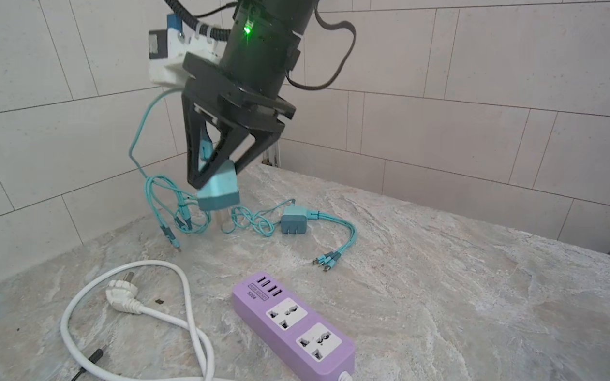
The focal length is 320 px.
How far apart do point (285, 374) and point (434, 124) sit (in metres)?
0.505

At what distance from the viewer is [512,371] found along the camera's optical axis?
0.299m

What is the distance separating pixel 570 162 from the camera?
0.514 m

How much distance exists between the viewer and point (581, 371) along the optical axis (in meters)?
0.296

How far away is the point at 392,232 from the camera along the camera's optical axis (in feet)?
1.742

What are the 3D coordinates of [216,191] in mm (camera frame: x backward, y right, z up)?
(-325, -87, -3)

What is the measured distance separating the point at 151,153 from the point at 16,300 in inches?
12.01

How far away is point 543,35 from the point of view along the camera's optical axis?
497mm

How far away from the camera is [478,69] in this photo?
56.0 centimetres

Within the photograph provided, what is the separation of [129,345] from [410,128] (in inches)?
22.77

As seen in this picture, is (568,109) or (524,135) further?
(524,135)

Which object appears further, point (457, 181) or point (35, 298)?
point (457, 181)

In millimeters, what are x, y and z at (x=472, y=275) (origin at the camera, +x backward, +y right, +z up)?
(-428, 231, -111)

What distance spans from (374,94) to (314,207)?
0.256 meters

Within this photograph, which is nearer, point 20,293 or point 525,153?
point 20,293

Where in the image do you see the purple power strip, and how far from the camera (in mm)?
(293,337), 311 mm

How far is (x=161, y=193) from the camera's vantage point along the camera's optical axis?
0.668 meters

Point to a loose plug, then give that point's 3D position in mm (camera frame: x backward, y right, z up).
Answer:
(123, 296), at (-389, -218, -121)

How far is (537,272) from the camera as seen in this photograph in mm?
429
